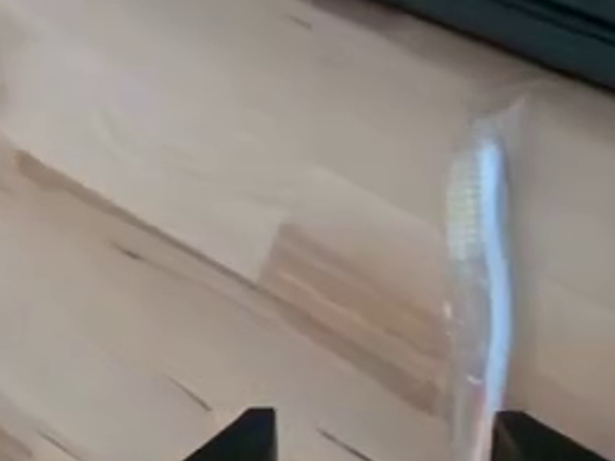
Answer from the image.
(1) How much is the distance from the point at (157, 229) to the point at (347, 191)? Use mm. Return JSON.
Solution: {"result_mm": 71}
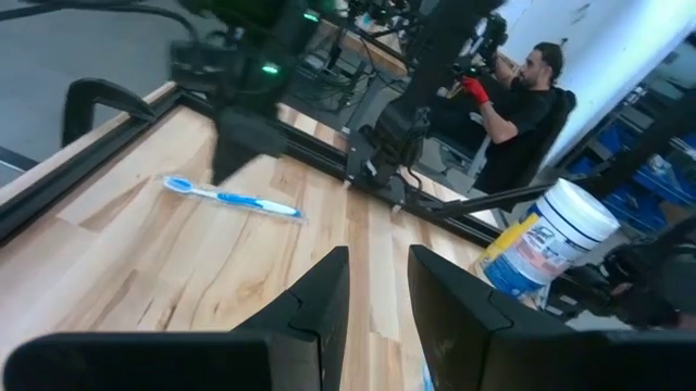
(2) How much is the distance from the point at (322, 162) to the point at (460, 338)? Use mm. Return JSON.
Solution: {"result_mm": 579}
